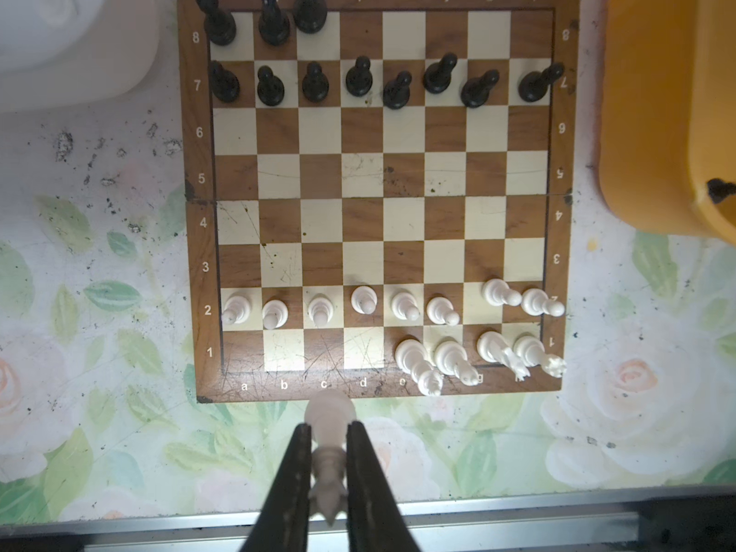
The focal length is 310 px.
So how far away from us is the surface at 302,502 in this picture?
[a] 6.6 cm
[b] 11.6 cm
[a] 6.6 cm
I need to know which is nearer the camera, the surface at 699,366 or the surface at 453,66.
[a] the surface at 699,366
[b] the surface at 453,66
[b] the surface at 453,66
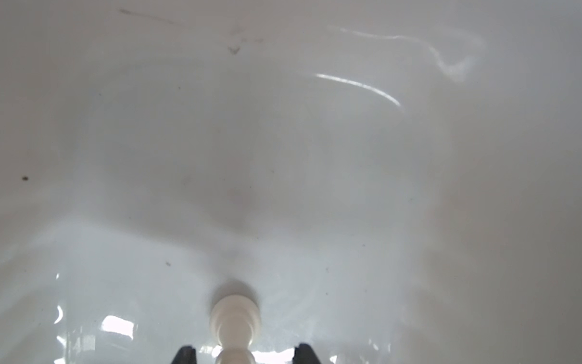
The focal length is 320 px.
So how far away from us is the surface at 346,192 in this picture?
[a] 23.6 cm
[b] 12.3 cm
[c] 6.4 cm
[b] 12.3 cm
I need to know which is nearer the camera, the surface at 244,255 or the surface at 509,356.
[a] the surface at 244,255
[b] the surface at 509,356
[b] the surface at 509,356
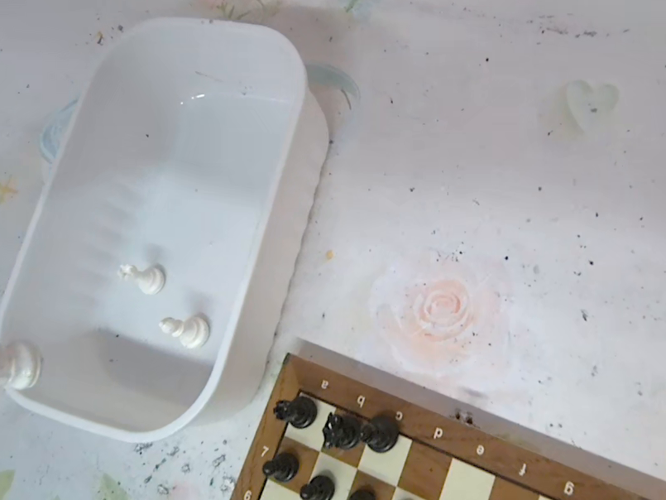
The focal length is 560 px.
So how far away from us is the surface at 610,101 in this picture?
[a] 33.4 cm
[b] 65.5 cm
[a] 33.4 cm
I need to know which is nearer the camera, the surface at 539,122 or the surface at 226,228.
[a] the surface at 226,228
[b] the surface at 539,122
[b] the surface at 539,122
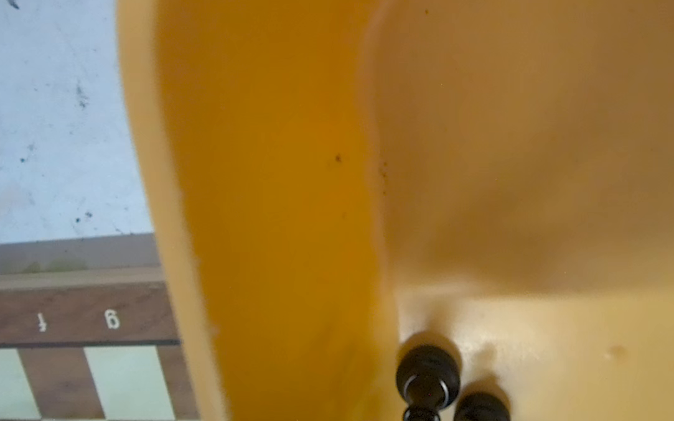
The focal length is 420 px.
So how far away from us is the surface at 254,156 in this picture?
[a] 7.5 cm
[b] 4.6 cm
[a] 7.5 cm
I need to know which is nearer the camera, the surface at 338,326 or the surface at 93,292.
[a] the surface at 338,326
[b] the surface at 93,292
[a] the surface at 338,326
